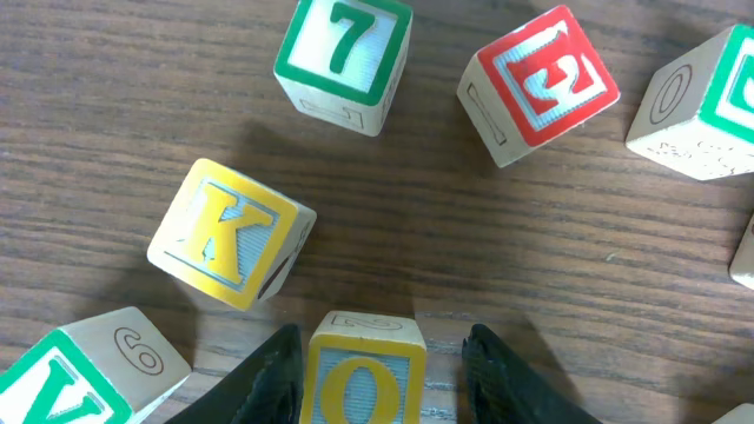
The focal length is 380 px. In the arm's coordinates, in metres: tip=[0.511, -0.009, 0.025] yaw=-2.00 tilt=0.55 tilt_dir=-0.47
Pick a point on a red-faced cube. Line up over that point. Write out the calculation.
Red-faced cube: pixel (538, 81)
Going straight down, the gripper lands at: (376, 348)
Error right in the picture ~ 0.042 m
Error up in the picture ~ 0.069 m
Picture right, in the arm's axes = (cos(yaw), sin(yaw)) = (cos(-2.00), sin(-2.00)) = (-0.416, -0.909)
Picture up, in the arm's axes = (-sin(yaw), cos(yaw)) = (0.909, -0.416)
Move = error right * picture right + error up * picture up = 0.042 * (-0.416, -0.909) + 0.069 * (0.909, -0.416) = (0.045, -0.067) m
Goal = tip + move = (0.511, -0.009) + (0.045, -0.067) = (0.556, -0.076) m
Length of the move = sqrt(0.045**2 + (-0.067)**2) = 0.081 m
Lined up already (within 0.02 m)? 0.081 >= 0.02, so no
